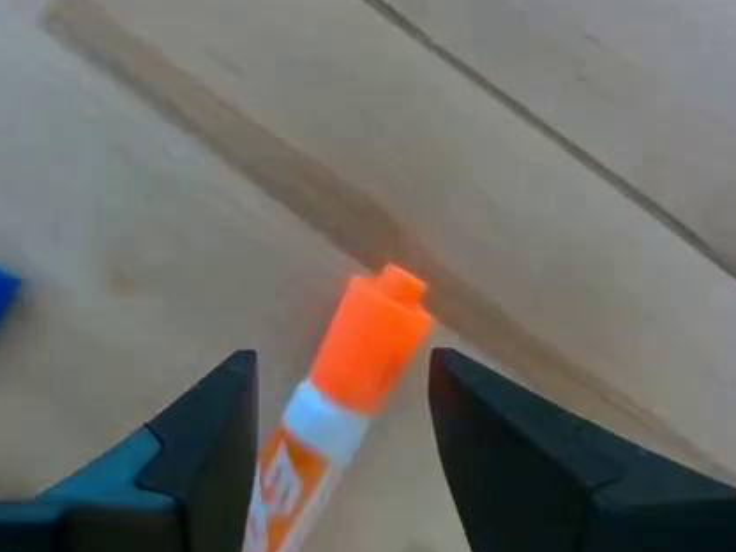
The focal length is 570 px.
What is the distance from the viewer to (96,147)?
121 mm

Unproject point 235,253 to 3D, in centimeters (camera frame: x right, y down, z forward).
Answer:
(-2.9, -0.5, 12.5)

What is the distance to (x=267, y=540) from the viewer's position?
11.8 centimetres

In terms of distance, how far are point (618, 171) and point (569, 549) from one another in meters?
0.084

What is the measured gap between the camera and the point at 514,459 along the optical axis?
7.7 centimetres

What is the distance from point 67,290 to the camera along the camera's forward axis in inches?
4.91

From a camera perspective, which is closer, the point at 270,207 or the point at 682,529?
the point at 682,529

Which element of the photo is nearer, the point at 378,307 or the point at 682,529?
the point at 682,529

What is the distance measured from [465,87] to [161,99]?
64 mm

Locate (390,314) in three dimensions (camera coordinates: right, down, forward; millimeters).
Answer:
(4, 7, 112)

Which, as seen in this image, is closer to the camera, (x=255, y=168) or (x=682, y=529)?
(x=682, y=529)

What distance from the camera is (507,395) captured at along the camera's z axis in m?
0.087

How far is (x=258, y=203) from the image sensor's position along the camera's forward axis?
0.406ft

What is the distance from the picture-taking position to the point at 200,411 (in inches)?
2.99

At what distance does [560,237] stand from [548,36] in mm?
41

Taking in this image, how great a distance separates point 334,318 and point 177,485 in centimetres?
6.3

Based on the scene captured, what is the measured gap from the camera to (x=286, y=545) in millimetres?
119
